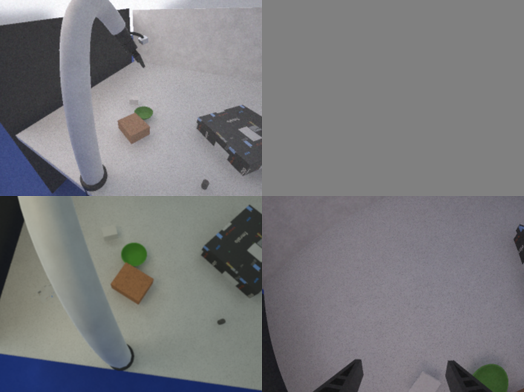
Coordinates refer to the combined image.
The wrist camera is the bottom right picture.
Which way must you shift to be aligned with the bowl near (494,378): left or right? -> right
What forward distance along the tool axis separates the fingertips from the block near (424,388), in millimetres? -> 125
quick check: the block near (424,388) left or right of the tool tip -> right
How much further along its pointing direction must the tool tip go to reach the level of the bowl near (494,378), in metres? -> 0.136
